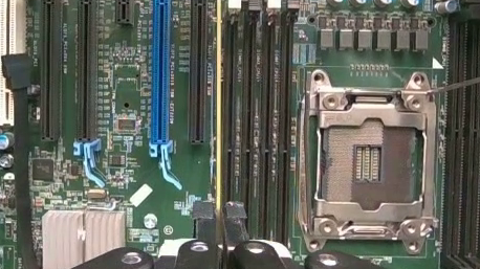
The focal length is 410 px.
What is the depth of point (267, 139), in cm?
23.0
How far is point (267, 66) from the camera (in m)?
0.230
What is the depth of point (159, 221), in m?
0.235
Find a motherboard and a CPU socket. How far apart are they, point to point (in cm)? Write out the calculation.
Motherboard: pixel (299, 66), depth ≈ 23.1 cm
CPU socket: pixel (366, 186), depth ≈ 22.9 cm
Offset in the image plane ≈ 7.7 cm
Depth offset = 23.1 − 22.9 = 0.2 cm
Straight-line distance = √(offset in the image plane² + depth offset²) = √(7.7² + 0.2²) = 7.7 cm
